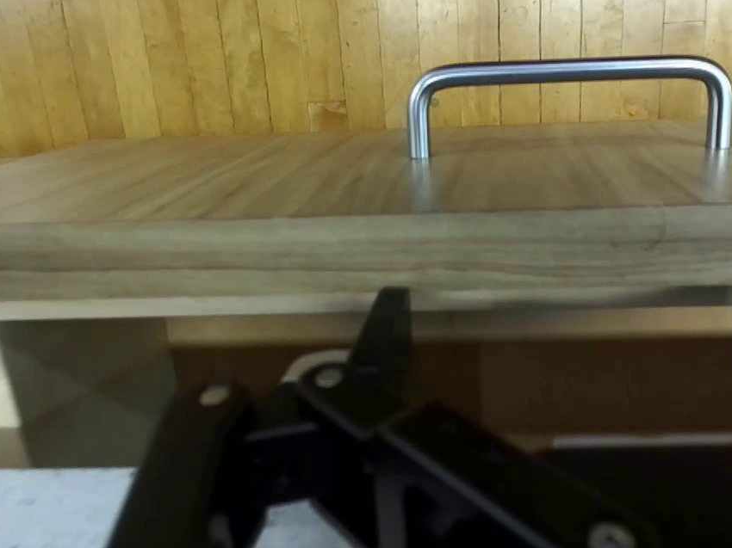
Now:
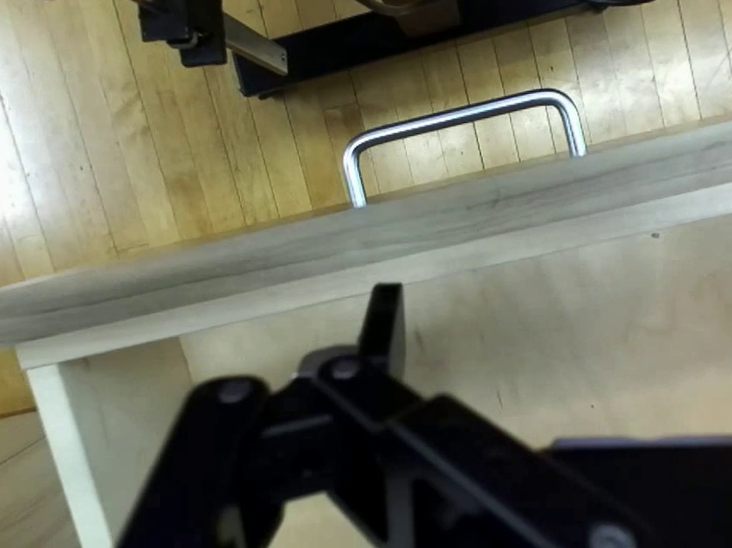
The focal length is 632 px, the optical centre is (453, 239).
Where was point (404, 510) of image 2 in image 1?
on the gripper
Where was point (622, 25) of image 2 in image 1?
out of view
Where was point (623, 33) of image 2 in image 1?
out of view
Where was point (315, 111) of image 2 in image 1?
out of view
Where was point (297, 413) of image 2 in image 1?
on the gripper
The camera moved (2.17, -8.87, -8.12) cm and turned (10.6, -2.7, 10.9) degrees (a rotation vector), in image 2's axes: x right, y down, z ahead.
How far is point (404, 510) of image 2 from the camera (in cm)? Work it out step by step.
Same point in image 1: it moves with the camera, so can't triangulate
Estimated depth ≈ 10.0 cm
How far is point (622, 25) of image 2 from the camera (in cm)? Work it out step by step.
Same point in image 1: out of view, so can't triangulate
Estimated depth ≈ 97.1 cm
